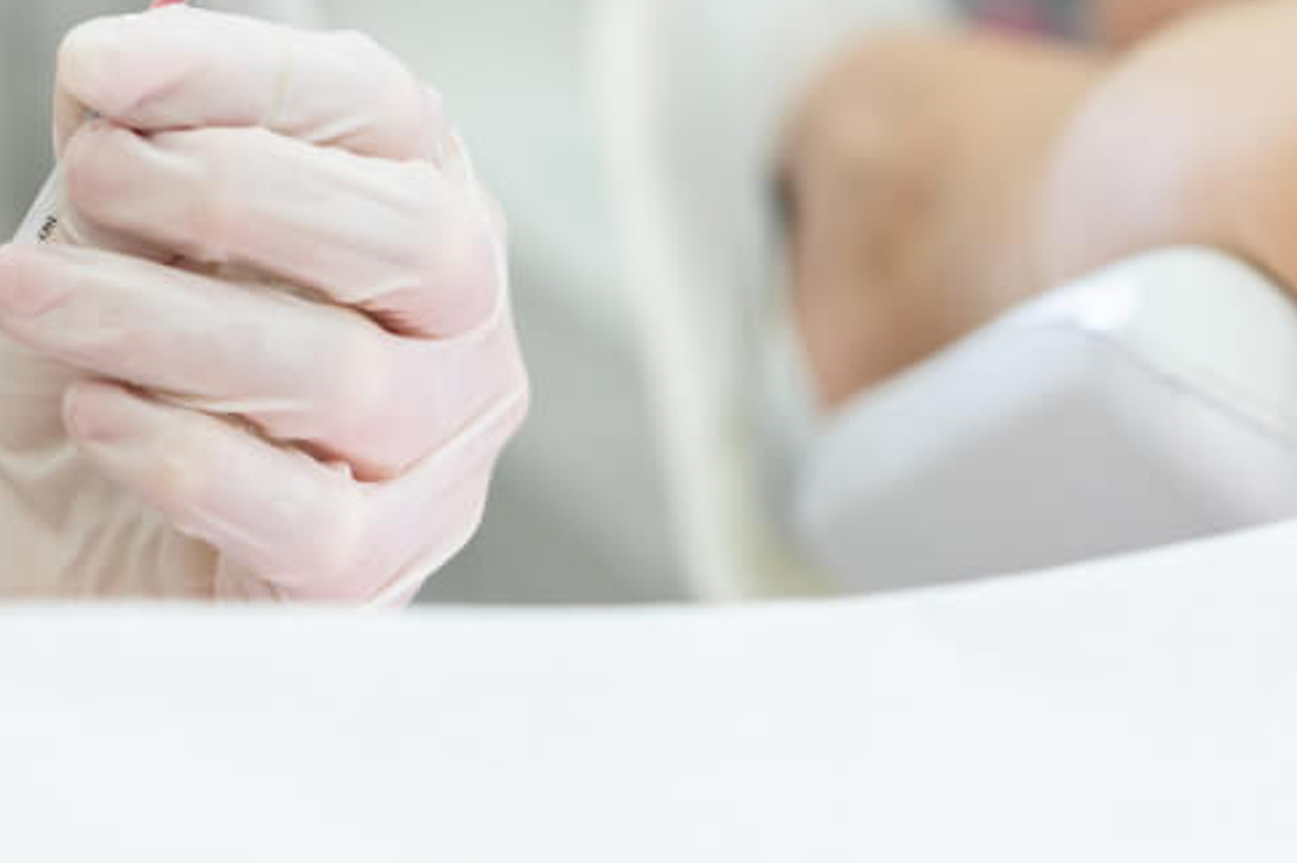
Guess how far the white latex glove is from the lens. roughly 0.584 m
